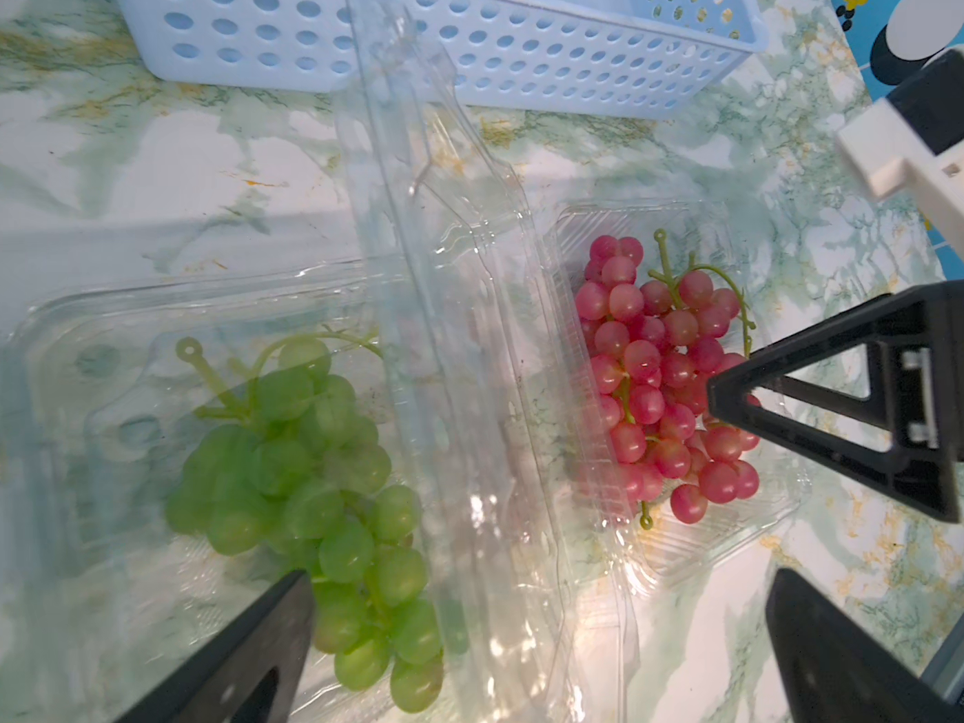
move to the perforated basket at [576, 27] in tool frame: Right: 2 centimeters, up: 11 centimeters, forward: 21 centimeters.
